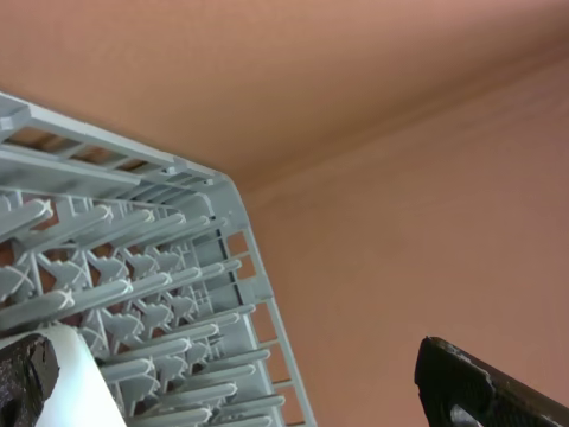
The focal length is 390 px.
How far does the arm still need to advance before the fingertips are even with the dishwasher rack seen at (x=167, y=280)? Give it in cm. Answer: 17.9 centimeters.
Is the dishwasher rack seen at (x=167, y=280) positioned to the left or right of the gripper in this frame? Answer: Left.
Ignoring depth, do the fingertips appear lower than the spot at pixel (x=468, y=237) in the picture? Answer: Yes.
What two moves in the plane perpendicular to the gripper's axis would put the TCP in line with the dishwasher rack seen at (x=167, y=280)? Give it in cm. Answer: Left 5.2 centimeters; down 10.1 centimeters.
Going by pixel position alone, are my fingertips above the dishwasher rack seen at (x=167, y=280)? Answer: No.
